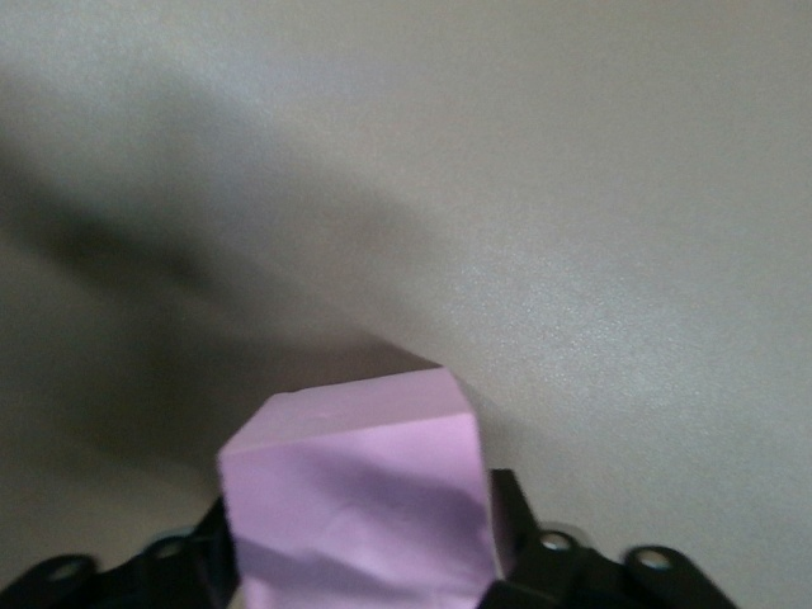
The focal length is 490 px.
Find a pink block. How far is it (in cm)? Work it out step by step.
Position in the image: (357, 487)
Edge pixels: (231, 524), (484, 483)
Size in pixels = √((484 - 231)² + (524 - 483)²) = 256 px
Real size ≈ 6.3 cm
Distance = focal length × real size / size in pixels = 490 × 6.3 / 256 = 12.1 cm
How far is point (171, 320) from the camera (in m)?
0.172
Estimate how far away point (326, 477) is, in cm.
11.9
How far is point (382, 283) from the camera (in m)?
0.173
